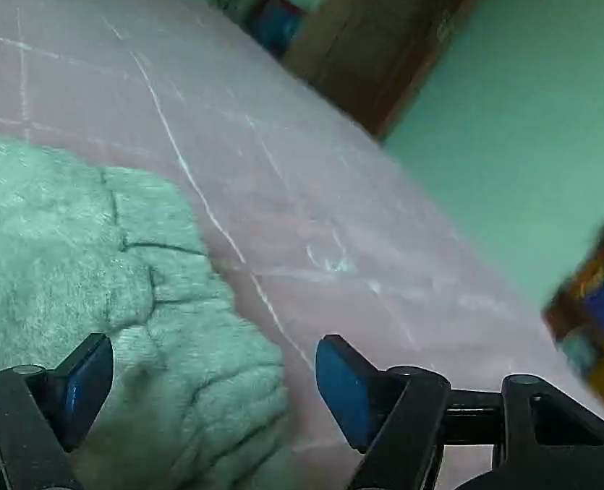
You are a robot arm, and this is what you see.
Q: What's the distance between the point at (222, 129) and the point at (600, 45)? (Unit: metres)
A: 1.967
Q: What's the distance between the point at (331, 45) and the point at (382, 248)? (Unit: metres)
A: 2.402
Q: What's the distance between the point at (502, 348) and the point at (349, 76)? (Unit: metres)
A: 2.273
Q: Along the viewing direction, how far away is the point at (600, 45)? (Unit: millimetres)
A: 1868
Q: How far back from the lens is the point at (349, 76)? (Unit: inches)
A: 102.6
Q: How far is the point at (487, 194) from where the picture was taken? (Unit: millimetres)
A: 2189
